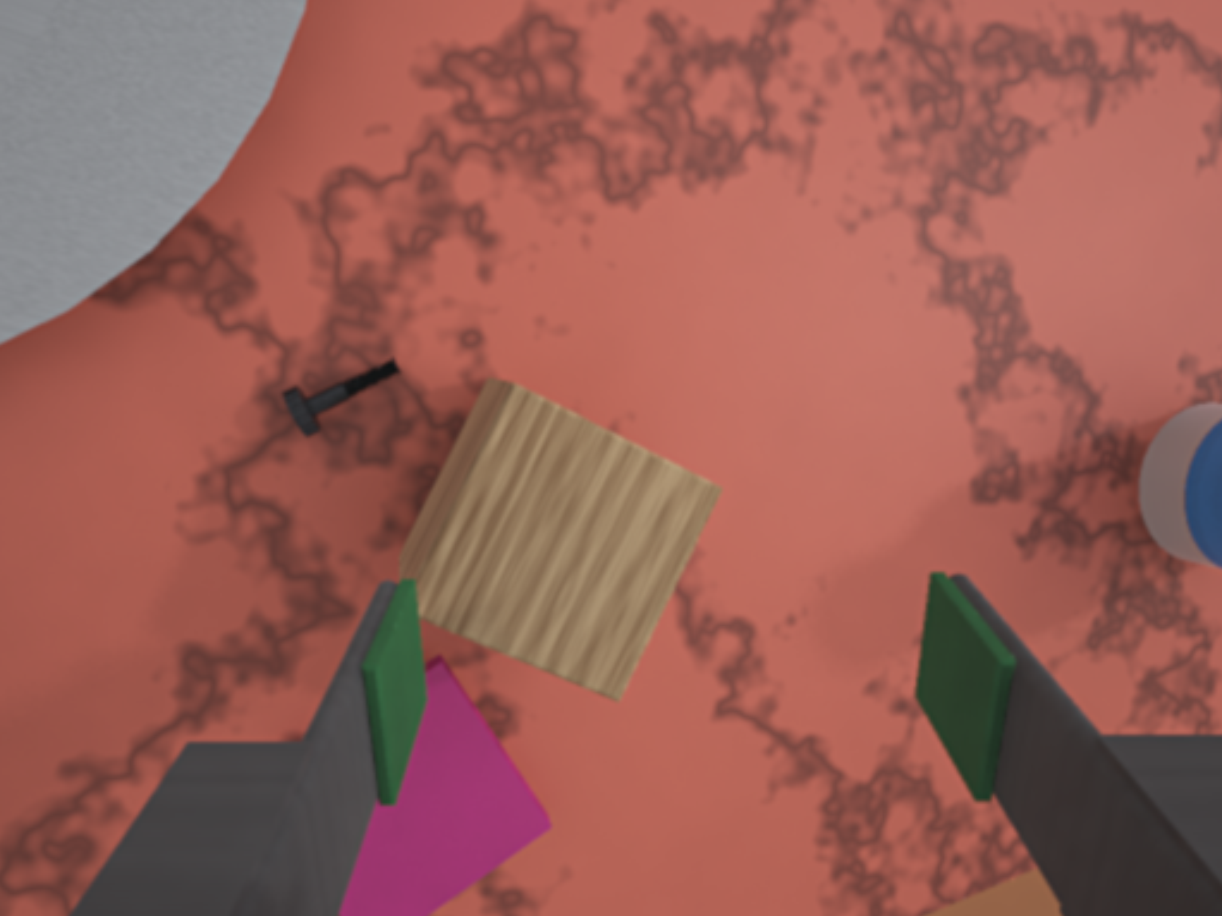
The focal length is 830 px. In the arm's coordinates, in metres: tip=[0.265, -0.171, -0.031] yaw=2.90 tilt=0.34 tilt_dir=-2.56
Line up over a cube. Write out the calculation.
Cube: at (553, 539)
Going straight down, the gripper lands at: (605, 570)
Error right in the picture ≈ -0.011 m
Error up in the picture ≈ 0.008 m
Picture right, in the arm's axes = (cos(yaw), sin(yaw)) = (cos(2.90), sin(2.90)) = (-0.971, 0.239)
Picture up, in the arm's axes = (-sin(yaw), cos(yaw)) = (-0.239, -0.971)
Move = error right × picture right + error up × picture up = -0.011 × (-0.971, 0.239) + 0.008 × (-0.239, -0.971) = (0.009, -0.010) m
Goal = tip + move = (0.265, -0.171) + (0.009, -0.010) = (0.274, -0.181) m
Length of the move = √(0.009² + (-0.010)²) = 0.013 m
Lined up before moving (within 0.02 m)? 0.013 < 0.02, so yes
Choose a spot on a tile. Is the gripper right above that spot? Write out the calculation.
Tile: at (441, 819)
Going straight down, the gripper lands at: (605, 570)
Error right in the picture ≈ -0.034 m
Error up in the picture ≈ -0.072 m
Picture right, in the arm's axes = (cos(yaw), sin(yaw)) = (cos(2.90), sin(2.90)) = (-0.971, 0.239)
Picture up, in the arm's axes = (-sin(yaw), cos(yaw)) = (-0.239, -0.971)
Move = error right × picture right + error up × picture up = -0.034 × (-0.971, 0.239) + (-0.072) × (-0.239, -0.971) = (0.050, 0.062) m
Goal = tip + move = (0.265, -0.171) + (0.050, 0.062) = (0.315, -0.109) m
Length of the move = √(0.050² + 0.062²) = 0.080 m
Lined up (within 0.02 m)? 0.080 ≥ 0.02, so no
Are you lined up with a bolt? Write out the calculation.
Bolt: at (333, 395)
Going straight down, the gripper lands at: (605, 570)
Error right in the picture ≈ -0.055 m
Error up in the picture ≈ 0.036 m
Picture right, in the arm's axes = (cos(yaw), sin(yaw)) = (cos(2.90), sin(2.90)) = (-0.971, 0.239)
Picture up, in the arm's axes = (-sin(yaw), cos(yaw)) = (-0.239, -0.971)
Move = error right × picture right + error up × picture up = -0.055 × (-0.971, 0.239) + 0.036 × (-0.239, -0.971) = (0.045, -0.048) m
Goal = tip + move = (0.265, -0.171) + (0.045, -0.048) = (0.310, -0.219) m
Length of the move = √(0.045² + (-0.048)²) = 0.066 m
Lined up (within 0.02 m)? 0.066 ≥ 0.02, so no
